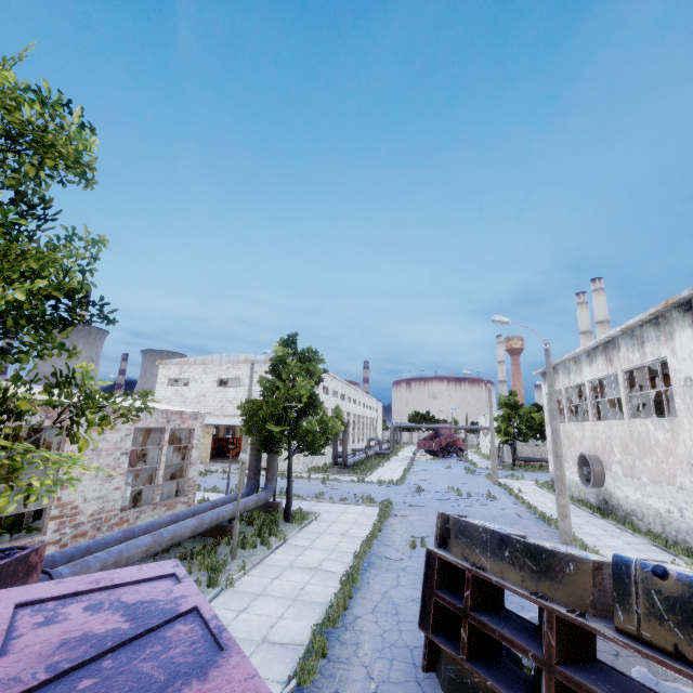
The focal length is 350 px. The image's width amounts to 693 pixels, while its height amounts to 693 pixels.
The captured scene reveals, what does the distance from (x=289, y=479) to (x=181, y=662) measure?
15700 mm

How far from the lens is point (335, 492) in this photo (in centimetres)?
2481

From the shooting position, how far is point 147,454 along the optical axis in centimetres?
1766

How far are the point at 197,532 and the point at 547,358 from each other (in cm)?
1651

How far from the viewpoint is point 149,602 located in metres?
2.72

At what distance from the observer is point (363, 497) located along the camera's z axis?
22.5 m

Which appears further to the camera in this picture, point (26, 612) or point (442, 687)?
point (442, 687)

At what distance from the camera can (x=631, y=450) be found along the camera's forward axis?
1767cm

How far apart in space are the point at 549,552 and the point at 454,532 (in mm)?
1997

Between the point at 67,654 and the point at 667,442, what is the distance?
20.4m

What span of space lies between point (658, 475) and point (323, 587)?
52.0ft

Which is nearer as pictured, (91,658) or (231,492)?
(91,658)

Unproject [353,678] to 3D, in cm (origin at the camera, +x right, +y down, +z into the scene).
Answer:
(13, 618, 645)

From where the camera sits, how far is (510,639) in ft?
16.8

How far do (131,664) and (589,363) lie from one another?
85.6ft

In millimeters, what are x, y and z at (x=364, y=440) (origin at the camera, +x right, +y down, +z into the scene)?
(3548, 18601, 68812)

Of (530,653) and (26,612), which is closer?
(26,612)

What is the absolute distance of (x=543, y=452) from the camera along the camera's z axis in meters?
49.8

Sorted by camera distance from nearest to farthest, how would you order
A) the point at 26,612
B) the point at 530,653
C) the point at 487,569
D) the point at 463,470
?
the point at 26,612
the point at 530,653
the point at 487,569
the point at 463,470

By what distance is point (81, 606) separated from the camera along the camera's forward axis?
8.82 feet

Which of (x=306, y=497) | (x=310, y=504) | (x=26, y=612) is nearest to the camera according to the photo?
(x=26, y=612)

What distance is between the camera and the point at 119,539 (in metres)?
10.1

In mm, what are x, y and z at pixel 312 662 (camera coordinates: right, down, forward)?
(-629, 5825, 6395)
